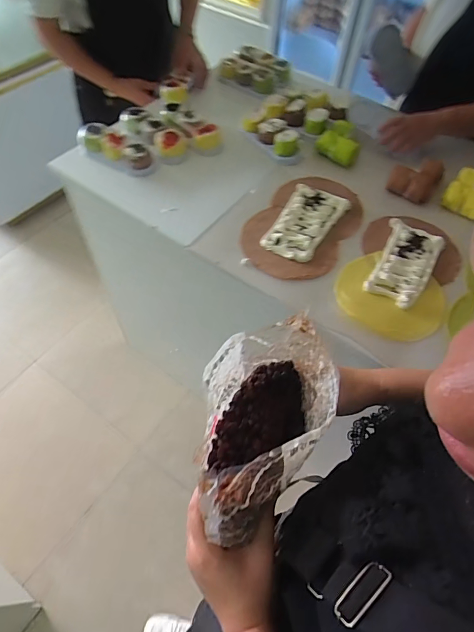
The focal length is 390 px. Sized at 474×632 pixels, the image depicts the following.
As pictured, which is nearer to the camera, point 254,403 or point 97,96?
point 254,403

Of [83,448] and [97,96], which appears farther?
[83,448]

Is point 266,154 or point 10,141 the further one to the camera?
point 10,141

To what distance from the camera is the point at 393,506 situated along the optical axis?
237 mm

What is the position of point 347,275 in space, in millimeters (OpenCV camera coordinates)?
(227, -82, 793)

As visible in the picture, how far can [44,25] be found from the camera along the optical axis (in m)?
1.04

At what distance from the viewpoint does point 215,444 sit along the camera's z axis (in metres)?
0.37

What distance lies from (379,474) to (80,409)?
1.58 m

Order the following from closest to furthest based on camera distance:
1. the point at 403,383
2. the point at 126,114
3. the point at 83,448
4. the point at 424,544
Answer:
the point at 424,544, the point at 403,383, the point at 126,114, the point at 83,448

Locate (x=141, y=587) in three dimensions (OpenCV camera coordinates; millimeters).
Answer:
(-314, 895, 1278)

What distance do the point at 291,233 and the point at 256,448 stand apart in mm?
593

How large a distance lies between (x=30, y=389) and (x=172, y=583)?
918 millimetres

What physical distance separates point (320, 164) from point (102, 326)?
1.12 m

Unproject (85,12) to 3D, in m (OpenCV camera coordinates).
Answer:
(-0.396, -0.796, 1.017)

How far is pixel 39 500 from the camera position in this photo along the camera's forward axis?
1.51 metres

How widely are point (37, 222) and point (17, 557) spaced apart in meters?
1.48

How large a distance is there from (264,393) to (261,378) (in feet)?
0.05

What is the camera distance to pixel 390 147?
103.5 cm

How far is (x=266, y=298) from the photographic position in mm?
770

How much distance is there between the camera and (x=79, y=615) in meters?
1.21

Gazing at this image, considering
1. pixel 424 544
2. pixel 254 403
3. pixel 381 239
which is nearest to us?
pixel 424 544

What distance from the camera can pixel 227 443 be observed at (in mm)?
358

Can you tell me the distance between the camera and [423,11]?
115.5 centimetres
